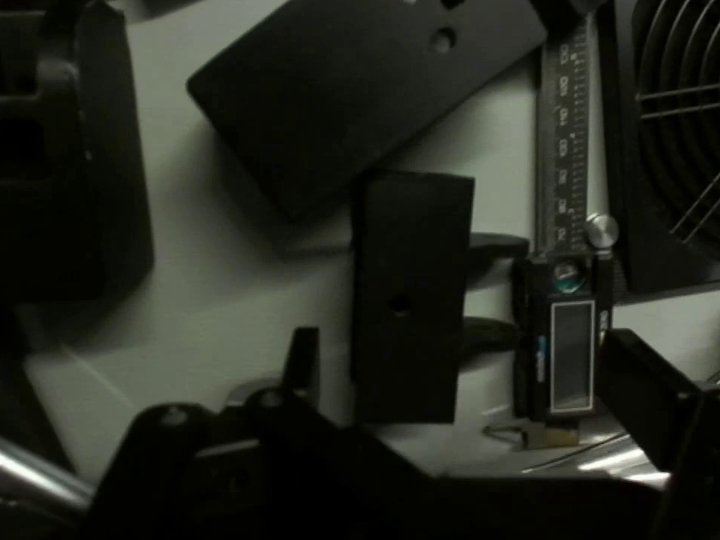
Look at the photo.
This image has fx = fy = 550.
If I drew a straight line from the caliper at column 571, row 361 to the spot at pixel column 157, row 259, how long would it be? About 5.7 inches, straight-line.
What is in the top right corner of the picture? It is a black object with a round grille of curved metal wires, like a fan guard.
The caliper at column 571, row 361 — depth? Maybe 7.4 inches.
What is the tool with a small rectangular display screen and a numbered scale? A digital caliper
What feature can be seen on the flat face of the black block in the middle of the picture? It has a small round hole in it.
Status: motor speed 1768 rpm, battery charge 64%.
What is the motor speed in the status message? 1768 rpm
